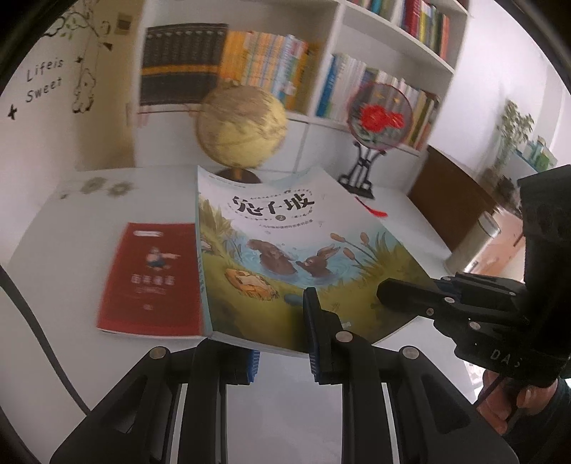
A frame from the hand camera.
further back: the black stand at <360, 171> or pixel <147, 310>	The black stand at <360, 171>.
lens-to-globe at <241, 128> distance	0.36 metres.
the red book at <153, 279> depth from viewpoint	0.29 metres.
